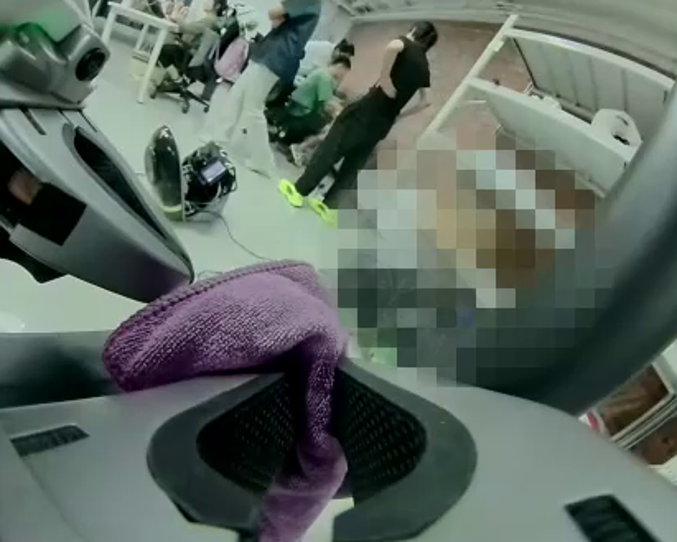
Which would the camera see as farther away: the spot at [99, 256] or the spot at [442, 88]?
=> spot at [442, 88]
Which would the camera see as farther away: the cloth near [234, 325] or the spot at [198, 66]?
=> spot at [198, 66]
Which would the camera see as farther away: the spot at [241, 32] or the spot at [135, 163]?
=> spot at [241, 32]
Which would the camera see as farther away: the spot at [211, 142] or the spot at [214, 336]?
=> spot at [211, 142]
